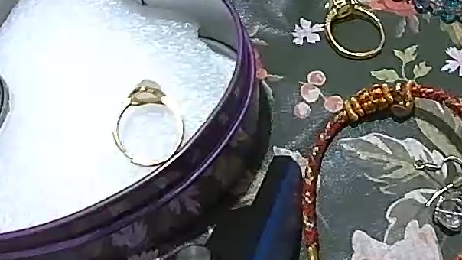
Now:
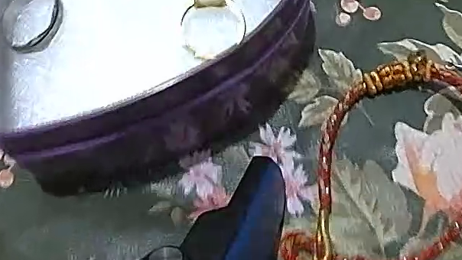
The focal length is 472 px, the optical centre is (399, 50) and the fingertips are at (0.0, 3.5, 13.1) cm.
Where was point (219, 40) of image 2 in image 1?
[157, 145]
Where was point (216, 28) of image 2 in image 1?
[154, 130]
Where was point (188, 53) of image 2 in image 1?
[126, 158]
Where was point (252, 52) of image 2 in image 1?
[196, 155]
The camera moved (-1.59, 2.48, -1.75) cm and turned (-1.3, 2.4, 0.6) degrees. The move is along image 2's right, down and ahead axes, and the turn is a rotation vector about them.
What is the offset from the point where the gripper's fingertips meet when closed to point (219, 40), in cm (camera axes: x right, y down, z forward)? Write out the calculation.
Same point in image 1: (157, 145)
Lens distortion: too large to triangulate
Depth ~ 11.4 cm
Right of the camera ~ -4.6 cm
Down from the camera ~ -0.2 cm
Offset = (right, down, depth) - fingertips = (-4.6, -0.2, 11.4) - (0.0, 3.5, 13.1) = (-4.6, -3.7, -1.7) cm
Would closing now pinch that exact spot? no
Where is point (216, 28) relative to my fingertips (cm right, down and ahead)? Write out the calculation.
Same point in image 1: (154, 130)
Lens distortion: too large to triangulate
Depth ~ 11.6 cm
Right of the camera ~ -4.8 cm
Down from the camera ~ -0.6 cm
Offset = (right, down, depth) - fingertips = (-4.8, -0.6, 11.6) - (0.0, 3.5, 13.1) = (-4.8, -4.1, -1.5) cm
Would closing now pinch that exact spot? no
